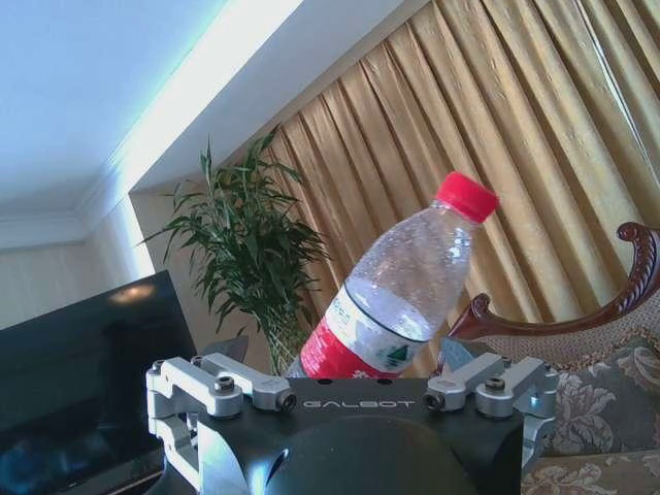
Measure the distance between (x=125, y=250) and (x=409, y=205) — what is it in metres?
1.949

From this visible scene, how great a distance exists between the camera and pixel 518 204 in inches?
77.03

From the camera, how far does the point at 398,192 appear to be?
7.712 ft

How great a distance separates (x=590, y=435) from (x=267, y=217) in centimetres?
165.2

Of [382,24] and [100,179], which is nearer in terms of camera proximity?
[382,24]

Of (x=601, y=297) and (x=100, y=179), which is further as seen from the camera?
(x=100, y=179)

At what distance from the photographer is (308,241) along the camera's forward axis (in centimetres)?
231.0

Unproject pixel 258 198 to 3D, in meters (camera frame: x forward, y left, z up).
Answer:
(2.214, 0.369, 0.282)

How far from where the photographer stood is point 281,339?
210.6 cm

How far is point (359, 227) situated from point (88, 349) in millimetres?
1645

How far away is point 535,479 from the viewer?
3.617 ft

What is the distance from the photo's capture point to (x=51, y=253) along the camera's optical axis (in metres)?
2.978

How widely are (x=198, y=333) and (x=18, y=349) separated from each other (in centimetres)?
100.1

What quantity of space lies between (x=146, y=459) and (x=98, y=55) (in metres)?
1.965

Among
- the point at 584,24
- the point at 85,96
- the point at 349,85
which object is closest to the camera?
the point at 584,24

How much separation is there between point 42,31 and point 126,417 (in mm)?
1790

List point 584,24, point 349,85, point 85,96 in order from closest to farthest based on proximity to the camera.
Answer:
point 584,24
point 85,96
point 349,85

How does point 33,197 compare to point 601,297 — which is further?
point 33,197

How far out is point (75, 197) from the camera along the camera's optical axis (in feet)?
9.710

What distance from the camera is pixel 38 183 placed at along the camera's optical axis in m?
2.577

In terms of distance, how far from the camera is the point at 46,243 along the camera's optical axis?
2971 millimetres

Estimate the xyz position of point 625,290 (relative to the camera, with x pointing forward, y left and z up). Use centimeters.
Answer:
(133.6, -100.1, -13.5)

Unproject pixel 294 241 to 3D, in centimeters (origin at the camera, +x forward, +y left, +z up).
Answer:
(215.6, 16.6, 4.3)
